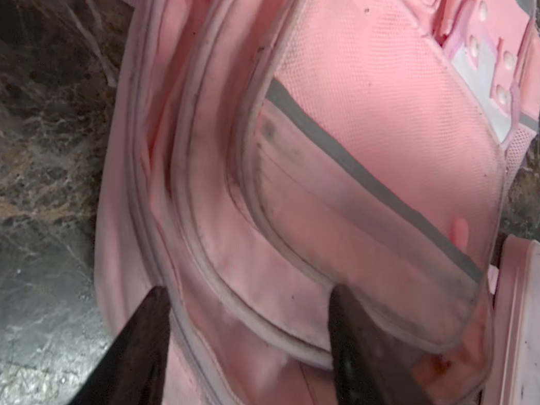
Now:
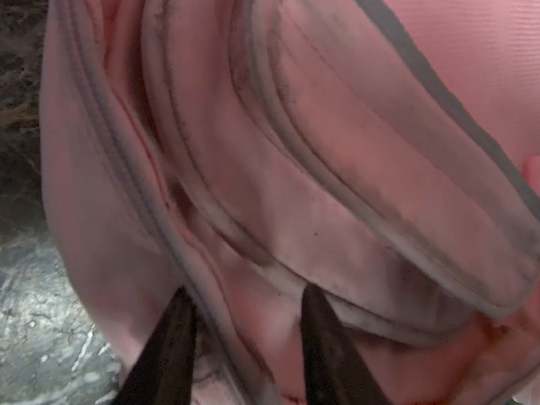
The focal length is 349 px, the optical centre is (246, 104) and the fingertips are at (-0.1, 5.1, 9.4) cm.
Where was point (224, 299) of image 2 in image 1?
[216, 356]
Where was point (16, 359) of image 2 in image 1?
out of view
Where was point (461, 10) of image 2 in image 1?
[383, 122]
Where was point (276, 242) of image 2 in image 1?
[263, 305]
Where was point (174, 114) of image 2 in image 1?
[192, 221]
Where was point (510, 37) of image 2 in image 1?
[426, 135]
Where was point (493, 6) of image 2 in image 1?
[411, 116]
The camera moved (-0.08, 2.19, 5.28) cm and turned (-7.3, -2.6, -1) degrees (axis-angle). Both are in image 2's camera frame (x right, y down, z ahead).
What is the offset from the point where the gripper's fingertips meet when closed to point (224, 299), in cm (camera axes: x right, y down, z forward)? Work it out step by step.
Same point in image 1: (216, 356)
Lens distortion: small, but non-square pixels can throw off triangulation
Depth ≈ 9.0 cm
Right of the camera ≈ -0.6 cm
Down from the camera ≈ 4.7 cm
From the fingertips = (right, down, depth) - fingertips = (-0.6, 4.7, 9.0) - (-0.1, 5.1, 9.4) = (-0.5, -0.4, -0.4) cm
Between the fingers? yes
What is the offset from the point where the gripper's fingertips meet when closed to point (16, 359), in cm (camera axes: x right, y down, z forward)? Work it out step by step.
Same point in image 1: out of view, so can't triangulate
Depth ≈ 12.8 cm
Right of the camera ≈ -8.5 cm
Down from the camera ≈ 8.8 cm
From the fingertips = (right, down, depth) - fingertips = (-8.5, 8.8, 12.8) - (-0.1, 5.1, 9.4) = (-8.4, 3.7, 3.4) cm
Between the fingers? no
